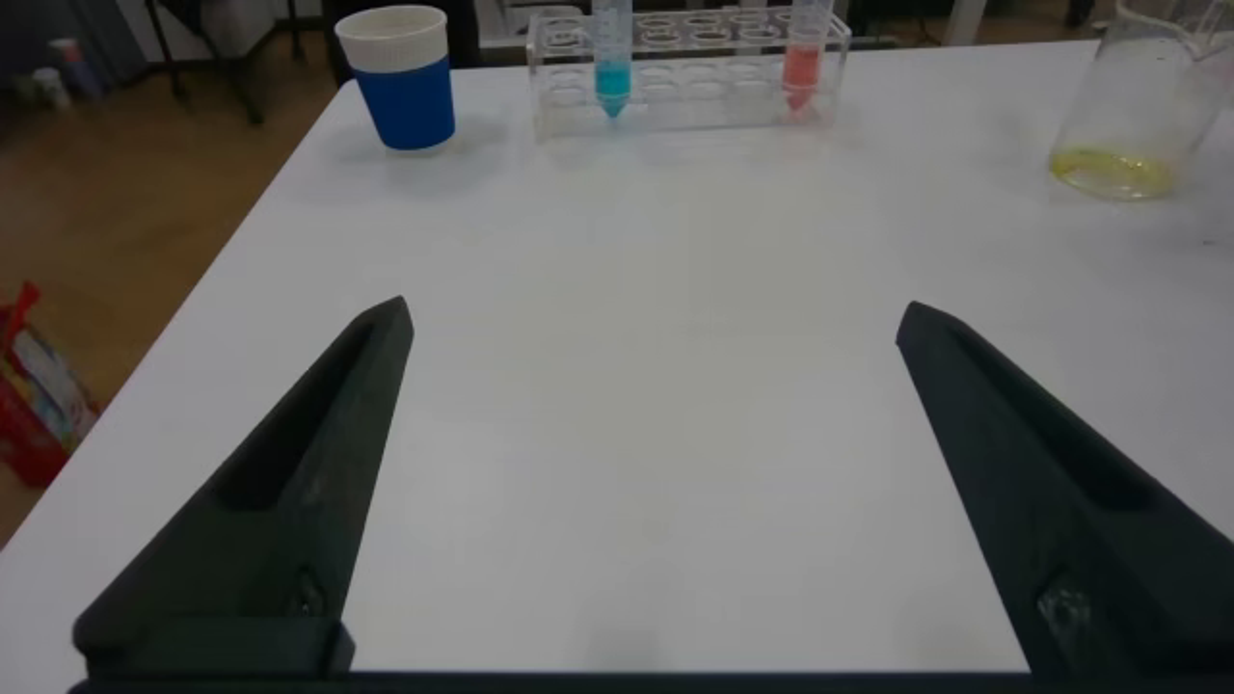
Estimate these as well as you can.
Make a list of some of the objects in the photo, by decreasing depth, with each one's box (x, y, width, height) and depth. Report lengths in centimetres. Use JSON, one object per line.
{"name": "clear plastic tube rack", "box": [526, 8, 324, 131], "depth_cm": 53.8}
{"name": "tube with red liquid", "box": [783, 0, 50, 112], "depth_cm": 45.3}
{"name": "tube with blue liquid", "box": [592, 0, 40, 118], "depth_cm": 44.7}
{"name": "blue and white paper cup", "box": [335, 6, 120, 144], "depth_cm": 42.6}
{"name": "glass beaker", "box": [1049, 0, 185, 200], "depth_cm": 35.8}

